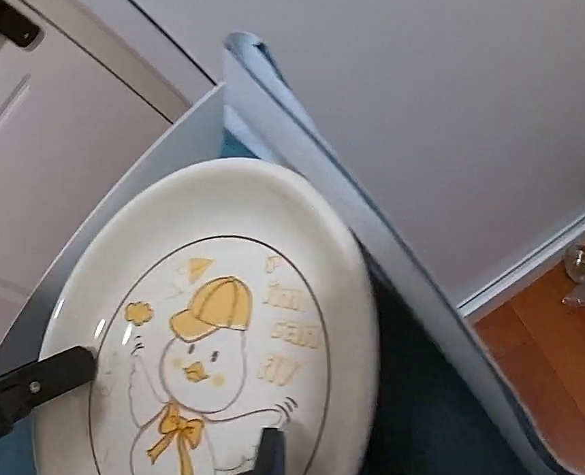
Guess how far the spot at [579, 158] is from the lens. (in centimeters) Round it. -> ~58 centimeters
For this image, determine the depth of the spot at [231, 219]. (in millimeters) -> ~166 millimeters
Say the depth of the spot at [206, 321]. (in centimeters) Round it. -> ~16 centimeters
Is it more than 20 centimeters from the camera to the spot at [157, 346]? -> No
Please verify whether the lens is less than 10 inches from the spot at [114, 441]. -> Yes
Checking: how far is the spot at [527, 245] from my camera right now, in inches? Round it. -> ~29 inches
